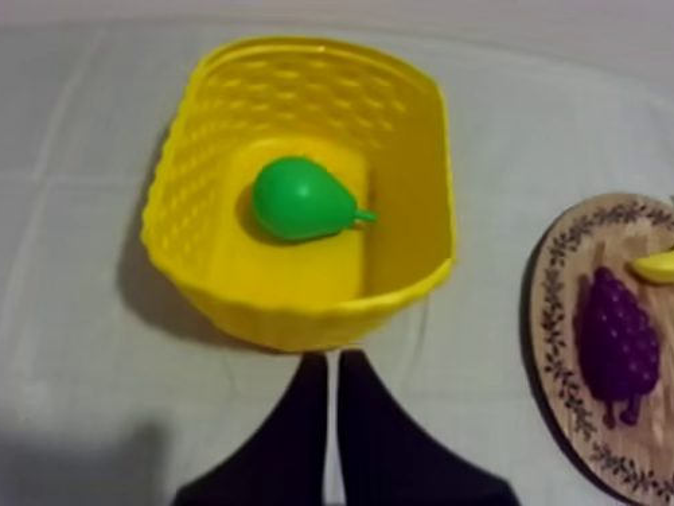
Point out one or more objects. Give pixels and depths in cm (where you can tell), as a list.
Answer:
- pear [303, 199]: 39.2 cm
- basket [277, 303]

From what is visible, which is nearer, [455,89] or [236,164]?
[236,164]

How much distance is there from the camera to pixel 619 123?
57.5 cm

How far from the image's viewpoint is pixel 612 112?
1.907 ft

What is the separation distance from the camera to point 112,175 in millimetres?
442

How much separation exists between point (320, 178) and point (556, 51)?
0.409 m

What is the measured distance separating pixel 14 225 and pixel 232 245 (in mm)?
208

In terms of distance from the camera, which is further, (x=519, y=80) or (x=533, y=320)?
(x=519, y=80)

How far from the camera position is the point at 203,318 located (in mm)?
392

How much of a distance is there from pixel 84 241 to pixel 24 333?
0.095 meters

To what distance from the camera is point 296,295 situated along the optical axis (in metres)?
0.414

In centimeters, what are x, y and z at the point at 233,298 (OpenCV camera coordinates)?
(-5.7, 2.5, 28.2)

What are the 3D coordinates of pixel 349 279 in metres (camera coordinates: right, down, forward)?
(0.010, 0.021, 0.428)

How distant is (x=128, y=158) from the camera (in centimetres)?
45.3

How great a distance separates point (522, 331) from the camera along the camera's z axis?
425 millimetres

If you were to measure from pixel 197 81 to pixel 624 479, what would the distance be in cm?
46.7

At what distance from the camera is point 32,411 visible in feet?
1.100

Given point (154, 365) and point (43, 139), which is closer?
point (154, 365)
